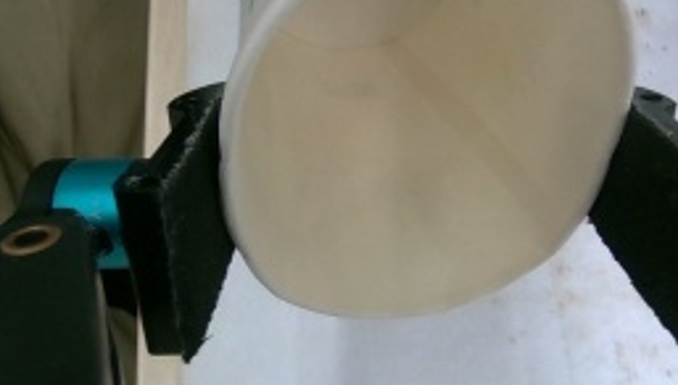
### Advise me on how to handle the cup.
Squeeze it gently from the sides, as its thin wall could bend or get crushed.

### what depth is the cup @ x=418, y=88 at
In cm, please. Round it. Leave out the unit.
13

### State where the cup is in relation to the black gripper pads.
The cup is between the two black gripper pads.

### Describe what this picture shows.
A gripper with black pads and a teal part holds an off-white cup, with its open end facing the camera, above a pale surface.

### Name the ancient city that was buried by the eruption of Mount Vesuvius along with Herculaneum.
Pompeii

